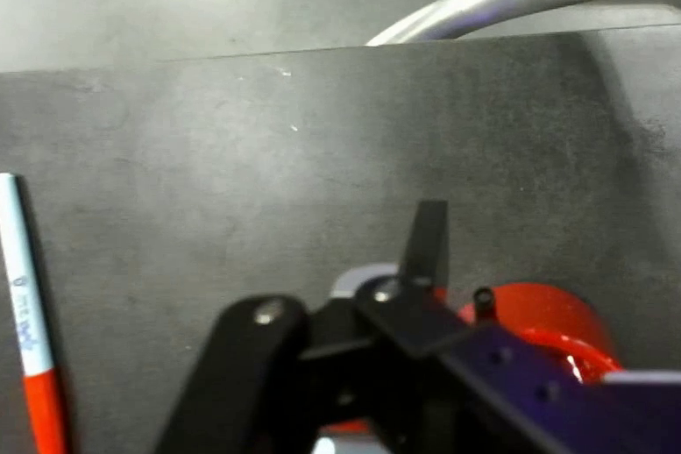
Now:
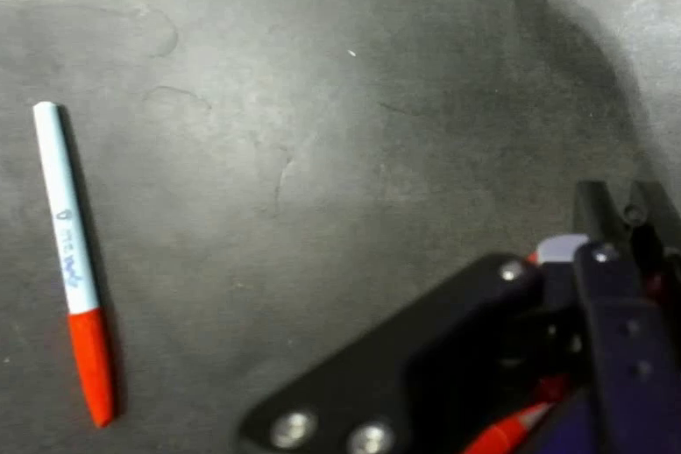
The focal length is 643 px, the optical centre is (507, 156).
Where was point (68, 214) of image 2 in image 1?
[24, 280]
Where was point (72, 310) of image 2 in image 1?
[27, 372]
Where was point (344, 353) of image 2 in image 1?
on the gripper
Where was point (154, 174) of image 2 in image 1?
[107, 241]
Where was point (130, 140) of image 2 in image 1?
[84, 209]
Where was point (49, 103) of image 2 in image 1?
[7, 175]
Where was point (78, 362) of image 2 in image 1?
[33, 421]
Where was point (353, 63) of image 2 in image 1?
[296, 138]
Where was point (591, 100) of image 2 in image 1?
[521, 175]
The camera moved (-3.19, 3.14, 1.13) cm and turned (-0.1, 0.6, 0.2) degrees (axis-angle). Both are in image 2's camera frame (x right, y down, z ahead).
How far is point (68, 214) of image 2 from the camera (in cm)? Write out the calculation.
Match in image 1: (24, 280)
Lens distortion: small
Without the rotation = (24, 280) rotated by (0.1, -0.6, -0.2) degrees = (14, 282)
Disparity in y = 282 - 214 = 68 px
Pixels from centre = 282 - 156 = 126 px
Depth = (focal length * move down - pixels from centre * move ahead) / disparity = (643 * 3.14 - 126 * 1.13) / 68 = (2019.02 - 142.38) / 68 = 1876.64 / 68 = 27.6 cm
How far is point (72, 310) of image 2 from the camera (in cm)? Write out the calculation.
Match in image 1: (27, 372)
Lens distortion: small
Without the rotation = (27, 372) rotated by (0.1, -0.6, -0.2) degrees = (17, 374)
Disparity in y = 374 - 310 = 64 px
Pixels from centre = 374 - 156 = 218 px
Depth = (focal length * move down - pixels from centre * move ahead) / disparity = (643 * 3.14 - 218 * 1.13) / 64 = (2019.02 - 246.34) / 64 = 1772.68 / 64 = 27.7 cm
